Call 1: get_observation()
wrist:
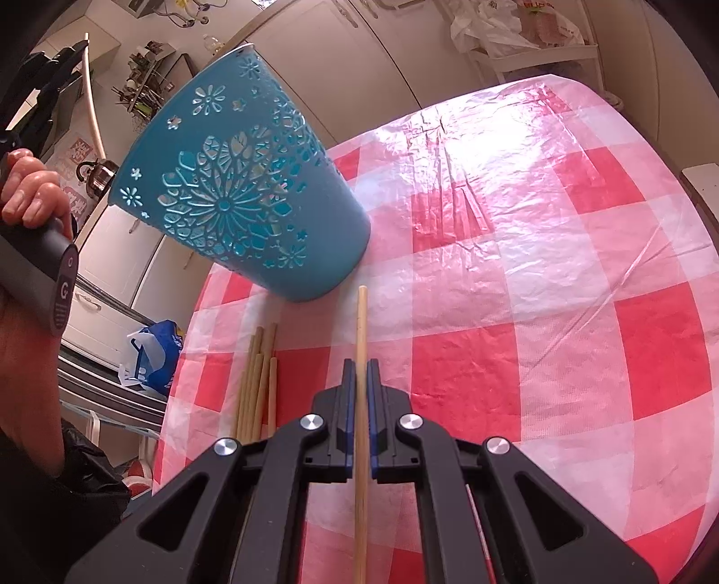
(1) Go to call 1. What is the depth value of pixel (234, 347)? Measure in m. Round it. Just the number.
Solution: 0.23
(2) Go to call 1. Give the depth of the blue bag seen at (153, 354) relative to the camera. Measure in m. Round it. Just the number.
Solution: 0.61
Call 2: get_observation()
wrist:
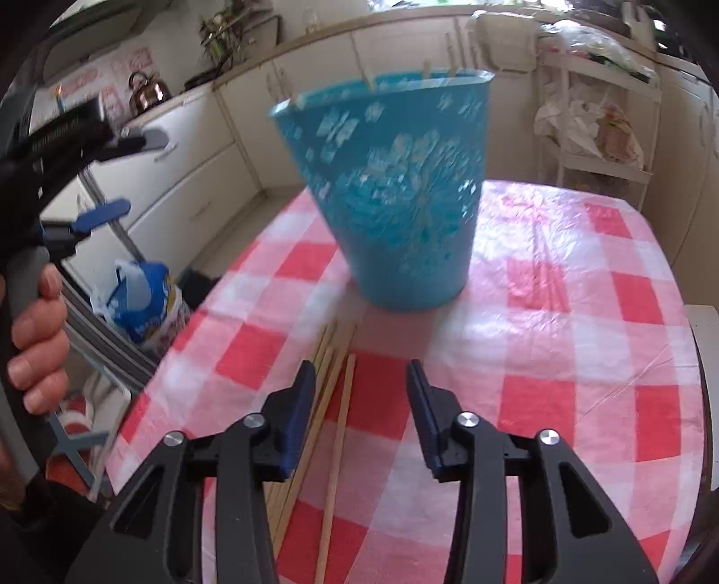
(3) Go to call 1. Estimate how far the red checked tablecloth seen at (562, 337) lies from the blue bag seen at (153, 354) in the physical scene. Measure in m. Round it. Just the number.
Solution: 0.87
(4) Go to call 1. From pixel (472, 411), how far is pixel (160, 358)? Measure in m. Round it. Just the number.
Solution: 0.78
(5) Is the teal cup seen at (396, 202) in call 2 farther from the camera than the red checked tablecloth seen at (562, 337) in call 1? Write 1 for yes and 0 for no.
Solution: 1
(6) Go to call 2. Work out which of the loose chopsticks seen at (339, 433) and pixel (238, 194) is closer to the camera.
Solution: loose chopsticks seen at (339, 433)
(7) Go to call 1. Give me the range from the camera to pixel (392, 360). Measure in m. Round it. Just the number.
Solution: 0.15
